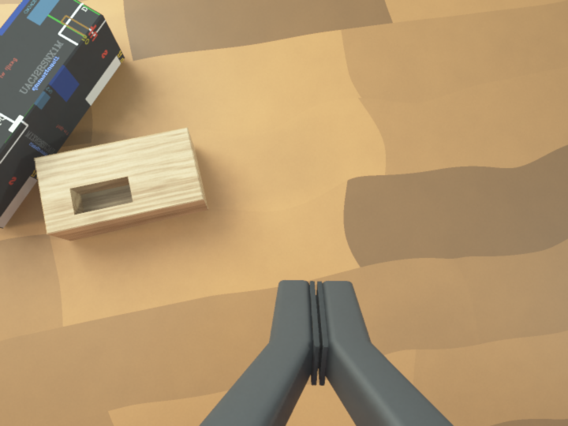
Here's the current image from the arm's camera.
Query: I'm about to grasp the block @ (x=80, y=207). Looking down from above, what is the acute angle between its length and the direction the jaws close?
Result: 15 deg
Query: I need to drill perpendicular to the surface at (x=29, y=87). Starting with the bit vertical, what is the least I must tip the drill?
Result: 0 deg
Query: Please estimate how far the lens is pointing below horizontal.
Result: 79 deg
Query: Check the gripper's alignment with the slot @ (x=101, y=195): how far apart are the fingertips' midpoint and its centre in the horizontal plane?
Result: 0.096m
